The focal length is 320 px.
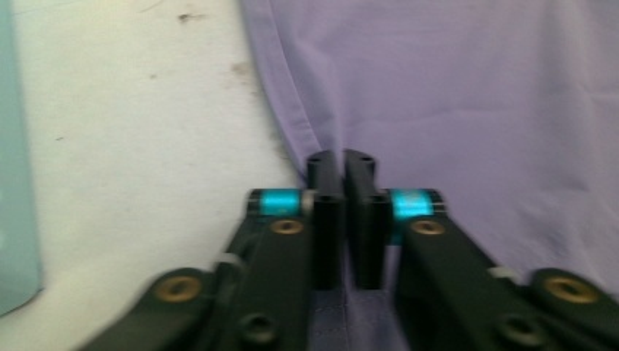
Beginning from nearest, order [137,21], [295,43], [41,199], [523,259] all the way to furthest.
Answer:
[523,259]
[41,199]
[295,43]
[137,21]

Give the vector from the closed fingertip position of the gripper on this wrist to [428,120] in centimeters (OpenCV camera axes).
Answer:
(3.6, -2.8, 0.8)

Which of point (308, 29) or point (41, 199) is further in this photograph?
point (308, 29)

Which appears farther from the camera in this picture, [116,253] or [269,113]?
[269,113]

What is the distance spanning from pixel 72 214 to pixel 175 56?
0.08 metres

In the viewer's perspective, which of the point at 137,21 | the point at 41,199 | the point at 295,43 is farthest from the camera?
the point at 137,21

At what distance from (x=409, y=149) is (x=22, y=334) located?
132 millimetres

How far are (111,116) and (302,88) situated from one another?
0.08 m

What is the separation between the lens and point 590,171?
0.11 metres

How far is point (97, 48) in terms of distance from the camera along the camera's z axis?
153 millimetres

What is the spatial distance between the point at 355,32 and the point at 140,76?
10.3cm

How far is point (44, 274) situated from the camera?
0.10 meters

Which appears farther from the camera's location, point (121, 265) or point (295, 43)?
point (295, 43)

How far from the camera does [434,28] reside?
0.16 m

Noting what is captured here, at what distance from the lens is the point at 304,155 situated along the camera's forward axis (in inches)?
4.32

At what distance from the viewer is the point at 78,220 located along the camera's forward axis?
11.0cm

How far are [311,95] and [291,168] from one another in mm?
31

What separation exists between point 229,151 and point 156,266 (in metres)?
0.05

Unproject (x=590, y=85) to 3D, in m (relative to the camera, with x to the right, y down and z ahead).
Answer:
(0.123, -0.039, 0.138)

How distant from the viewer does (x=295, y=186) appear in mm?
111

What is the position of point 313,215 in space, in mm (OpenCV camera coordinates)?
(1, 10, 78)

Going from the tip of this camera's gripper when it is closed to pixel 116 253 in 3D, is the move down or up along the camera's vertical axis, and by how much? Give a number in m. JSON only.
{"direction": "down", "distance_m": 0.018}

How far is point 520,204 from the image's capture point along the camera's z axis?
0.332 feet

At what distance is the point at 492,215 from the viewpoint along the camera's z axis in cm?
9.9

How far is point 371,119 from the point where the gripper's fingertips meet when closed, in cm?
3.3

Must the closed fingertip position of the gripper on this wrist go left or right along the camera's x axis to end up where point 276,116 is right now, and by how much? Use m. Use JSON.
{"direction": "left", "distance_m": 0.023}

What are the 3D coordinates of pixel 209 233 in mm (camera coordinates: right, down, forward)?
(-34, 20, 108)
